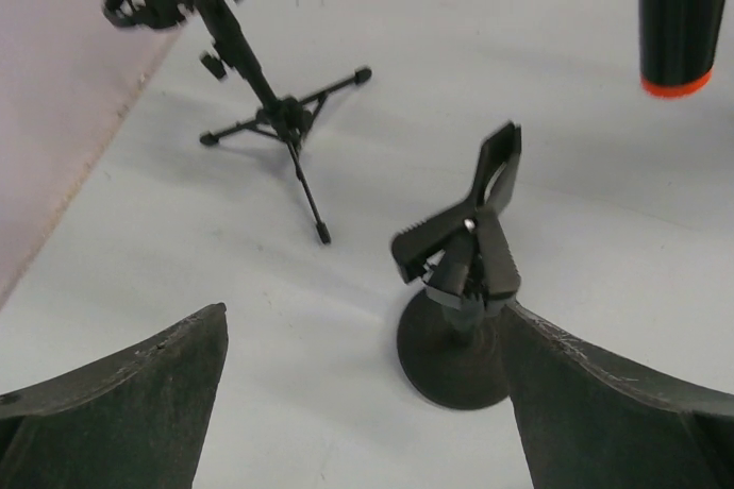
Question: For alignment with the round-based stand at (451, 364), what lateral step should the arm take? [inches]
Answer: 3 in to the right.

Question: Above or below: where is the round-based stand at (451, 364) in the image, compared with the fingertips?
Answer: Below.

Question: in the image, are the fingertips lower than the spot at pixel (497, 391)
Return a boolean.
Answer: False.

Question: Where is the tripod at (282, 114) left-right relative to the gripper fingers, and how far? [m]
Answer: 0.07 m to the left.

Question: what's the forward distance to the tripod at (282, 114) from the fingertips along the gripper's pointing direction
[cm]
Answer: Around 28 cm.

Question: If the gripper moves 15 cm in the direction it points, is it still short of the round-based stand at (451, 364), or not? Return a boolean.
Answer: False

